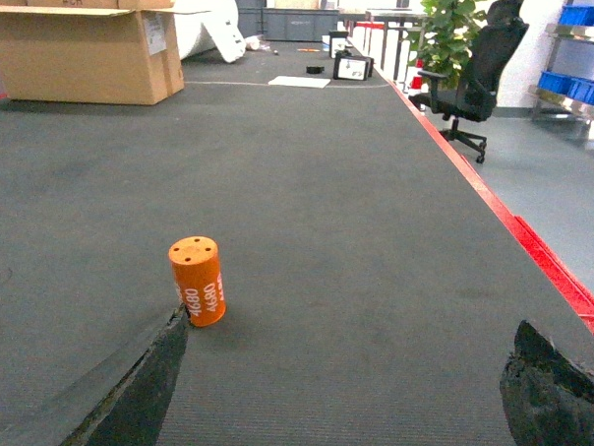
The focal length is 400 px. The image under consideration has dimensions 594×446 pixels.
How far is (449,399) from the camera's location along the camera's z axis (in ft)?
1.083

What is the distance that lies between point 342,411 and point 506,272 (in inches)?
11.50

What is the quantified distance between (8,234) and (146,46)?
0.744m

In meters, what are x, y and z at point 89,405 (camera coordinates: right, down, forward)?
(-0.036, 0.032, 0.068)

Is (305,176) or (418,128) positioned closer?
(305,176)

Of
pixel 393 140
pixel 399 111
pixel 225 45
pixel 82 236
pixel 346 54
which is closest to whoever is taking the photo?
pixel 82 236

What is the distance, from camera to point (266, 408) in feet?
1.056

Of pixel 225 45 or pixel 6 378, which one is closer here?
pixel 6 378

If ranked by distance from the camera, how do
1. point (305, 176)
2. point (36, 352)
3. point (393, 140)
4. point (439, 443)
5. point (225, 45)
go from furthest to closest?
1. point (225, 45)
2. point (393, 140)
3. point (305, 176)
4. point (36, 352)
5. point (439, 443)

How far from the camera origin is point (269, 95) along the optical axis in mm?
1321

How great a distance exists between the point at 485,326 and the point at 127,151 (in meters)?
0.750

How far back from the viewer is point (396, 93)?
1380mm

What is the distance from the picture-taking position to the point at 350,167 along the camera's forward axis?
2.557ft

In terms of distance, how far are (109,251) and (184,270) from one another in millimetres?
206

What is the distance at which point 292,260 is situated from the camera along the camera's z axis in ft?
1.638

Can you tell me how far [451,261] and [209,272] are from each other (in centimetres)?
31.2

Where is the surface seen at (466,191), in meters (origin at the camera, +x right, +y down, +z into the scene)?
(0.300, -0.055, 0.696)

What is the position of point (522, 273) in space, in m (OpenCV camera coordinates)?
(0.280, 0.062, 0.483)

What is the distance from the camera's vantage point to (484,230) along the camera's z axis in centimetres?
57.4

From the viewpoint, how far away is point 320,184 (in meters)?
0.707

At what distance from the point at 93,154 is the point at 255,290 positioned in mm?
576

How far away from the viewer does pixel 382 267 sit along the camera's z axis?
491mm

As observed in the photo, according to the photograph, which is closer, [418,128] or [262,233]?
[262,233]
